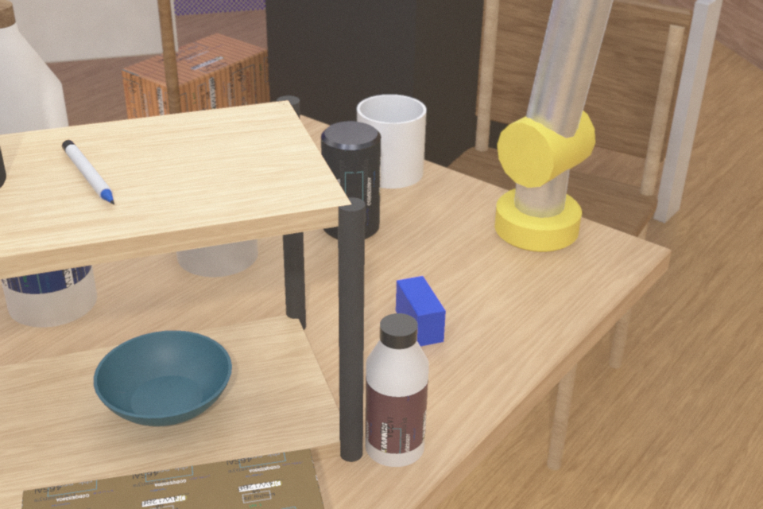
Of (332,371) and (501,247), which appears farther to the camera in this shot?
(501,247)

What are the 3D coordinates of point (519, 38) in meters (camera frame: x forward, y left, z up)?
(2.055, -0.285, 0.446)

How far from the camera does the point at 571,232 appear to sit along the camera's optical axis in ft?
3.65

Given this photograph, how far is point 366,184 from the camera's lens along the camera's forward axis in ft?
3.56

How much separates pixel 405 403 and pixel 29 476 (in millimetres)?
305

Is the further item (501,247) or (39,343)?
(501,247)

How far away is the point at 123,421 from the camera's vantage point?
847 mm

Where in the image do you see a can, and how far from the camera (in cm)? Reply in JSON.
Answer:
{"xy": [355, 167], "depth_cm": 107.0}

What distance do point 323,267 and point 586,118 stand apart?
1.079ft

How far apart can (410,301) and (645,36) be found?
45.88 inches

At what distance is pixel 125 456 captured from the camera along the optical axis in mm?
812

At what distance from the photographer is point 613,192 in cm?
207.2

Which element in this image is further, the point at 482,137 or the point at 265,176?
the point at 482,137

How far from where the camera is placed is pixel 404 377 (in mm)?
782

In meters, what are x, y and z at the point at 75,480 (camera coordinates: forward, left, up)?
(0.789, 0.242, -0.179)

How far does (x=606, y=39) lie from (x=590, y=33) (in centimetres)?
102.9

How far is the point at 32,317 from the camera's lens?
38.45 inches

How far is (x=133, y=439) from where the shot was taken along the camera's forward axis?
829 millimetres

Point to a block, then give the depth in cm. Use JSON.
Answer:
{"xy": [421, 308], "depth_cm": 95.2}
